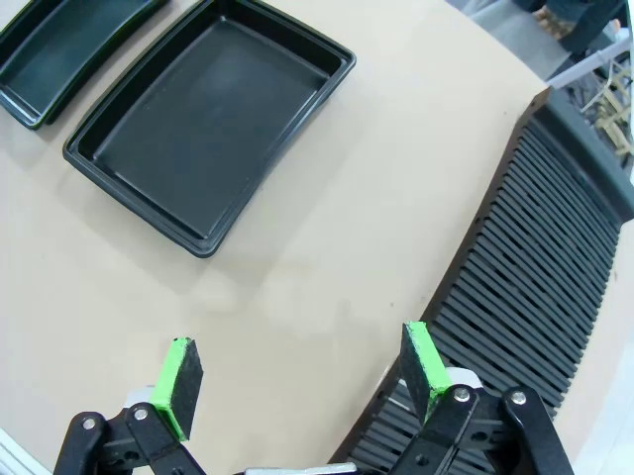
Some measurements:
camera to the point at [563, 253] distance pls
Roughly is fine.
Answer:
Depth: 28 centimeters.
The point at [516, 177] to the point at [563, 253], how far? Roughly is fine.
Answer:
Straight line: 9 centimeters.
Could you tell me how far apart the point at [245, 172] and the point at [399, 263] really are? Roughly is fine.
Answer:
roughly 13 centimeters
